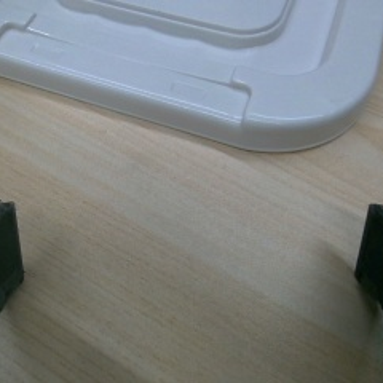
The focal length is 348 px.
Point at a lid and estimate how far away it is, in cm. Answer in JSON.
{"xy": [179, 48], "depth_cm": 12.9}
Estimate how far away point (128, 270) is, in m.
0.097
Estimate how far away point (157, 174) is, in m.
0.111
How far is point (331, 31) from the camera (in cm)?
12.9
